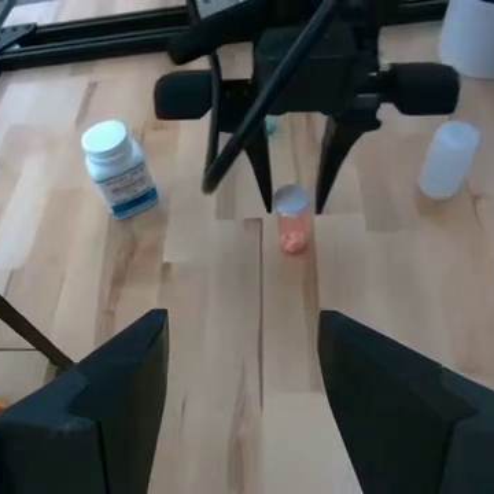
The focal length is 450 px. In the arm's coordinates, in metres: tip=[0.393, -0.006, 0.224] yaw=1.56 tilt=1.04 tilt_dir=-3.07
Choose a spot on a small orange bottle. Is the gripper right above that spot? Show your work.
Small orange bottle: pixel (292, 220)
Spot straight below the gripper: below the image
Gap right in the image ~ 0.032 m
Gap up in the image ~ 0.172 m
Image right, in the arm's axes = (cos(yaw), sin(yaw)) = (cos(1.56), sin(1.56)) = (0.011, 1.000)
Image up, in the arm's axes = (-sin(yaw), cos(yaw)) = (-1.000, 0.011)
Move = gap right * image right + gap up * image up = 0.032 * (0.011, 1.000) + 0.172 * (-1.000, 0.011) = (-0.172, 0.034) m
Goal = tip + move = (0.393, -0.006) + (-0.172, 0.034) = (0.221, 0.028) m
Distance to move = sqrt((-0.172)**2 + 0.034**2) = 0.175 m
Lined up (within 0.02 m)? 0.175 >= 0.02, so no
